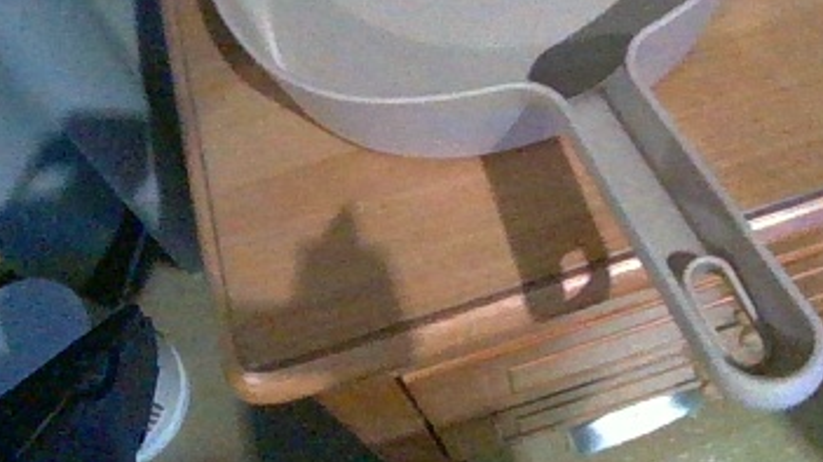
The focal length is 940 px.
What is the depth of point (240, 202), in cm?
37.5
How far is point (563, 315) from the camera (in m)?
0.36
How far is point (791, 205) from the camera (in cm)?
35.0
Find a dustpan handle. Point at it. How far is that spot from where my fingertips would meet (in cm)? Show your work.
Where the fingertips would meet: pixel (524, 348), depth ≈ 10.2 cm
Dustpan handle: pixel (685, 226), depth ≈ 27.9 cm
Forward = object depth − fingertip depth = 27.9 − 10.2 = 17.7 cm
Right of the fingertips ≈ 6.4 cm
Down from the fingertips ≈ 0.1 cm
Distance = √(forward² + right² + down²) = √(17.7² + 6.4² + 0.1²) = 18.8 cm
